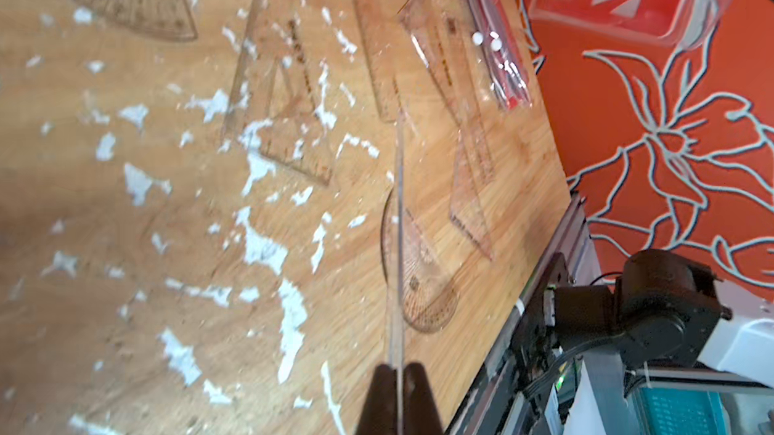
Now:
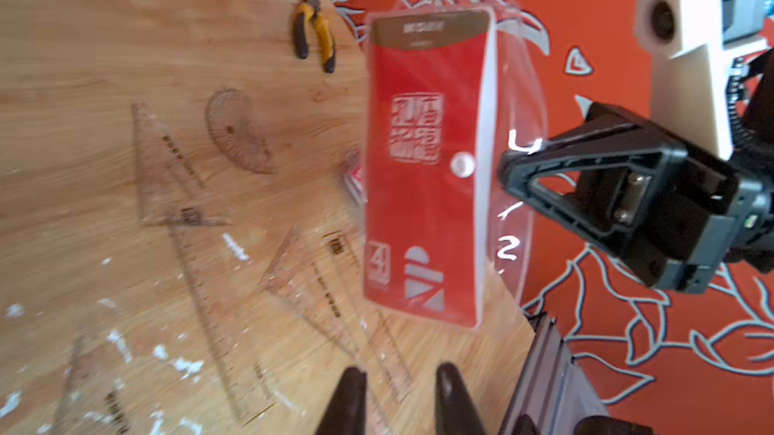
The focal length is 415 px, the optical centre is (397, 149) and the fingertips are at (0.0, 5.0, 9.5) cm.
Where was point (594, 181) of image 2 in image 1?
out of view
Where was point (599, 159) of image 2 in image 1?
out of view
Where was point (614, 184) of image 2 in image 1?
out of view
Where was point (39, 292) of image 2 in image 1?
out of view
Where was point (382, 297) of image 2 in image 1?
[564, 6]
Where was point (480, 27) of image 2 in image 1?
out of view
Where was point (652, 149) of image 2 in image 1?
out of view
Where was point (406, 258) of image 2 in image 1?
out of view
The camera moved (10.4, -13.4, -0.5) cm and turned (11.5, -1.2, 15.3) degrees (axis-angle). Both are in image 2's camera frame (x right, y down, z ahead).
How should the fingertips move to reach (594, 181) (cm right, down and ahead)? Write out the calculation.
Match in image 1: out of view, so can't triangulate
Depth ≈ 23.4 cm
Right of the camera = (x - centre x) × depth / focal length = (594 - 397) × 23.4 / 415 = 11.1 cm
Down from the camera = (y - centre y) × depth / focal length = (181 - 149) × 23.4 / 415 = 1.8 cm
From the fingertips = (right, down, depth) - fingertips = (11.1, 1.8, 23.4) - (0.0, 5.0, 9.5) = (11.1, -3.2, 13.9) cm
Between the fingers? no
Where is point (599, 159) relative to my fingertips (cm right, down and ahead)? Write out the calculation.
Match in image 1: out of view, so can't triangulate
Depth ≈ 21.5 cm
Right of the camera = (x - centre x) × depth / focal length = (599 - 397) × 21.5 / 415 = 10.5 cm
Down from the camera = (y - centre y) × depth / focal length = (159 - 149) × 21.5 / 415 = 0.5 cm
From the fingertips = (right, down, depth) - fingertips = (10.5, 0.5, 21.5) - (0.0, 5.0, 9.5) = (10.5, -4.5, 12.0) cm
Between the fingers? no
